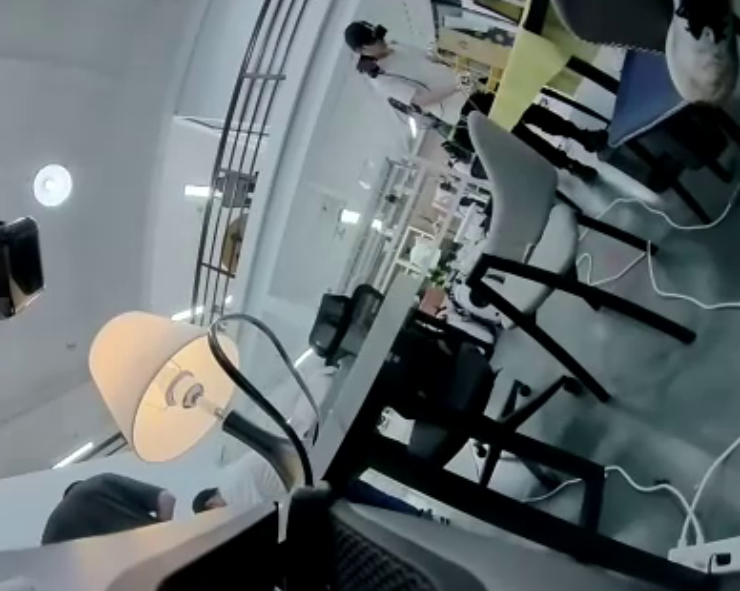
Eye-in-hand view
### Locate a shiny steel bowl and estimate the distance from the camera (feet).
I can't tell, because I don't see any shiny steel bowl.

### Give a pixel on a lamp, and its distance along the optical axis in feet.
x=163, y=387, 1.0 feet

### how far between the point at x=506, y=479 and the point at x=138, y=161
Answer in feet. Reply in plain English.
A string stretched from the point at x=506, y=479 to the point at x=138, y=161 would measure 18.3 feet.

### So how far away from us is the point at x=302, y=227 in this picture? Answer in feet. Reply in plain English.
The depth of the point at x=302, y=227 is 12.1 feet.

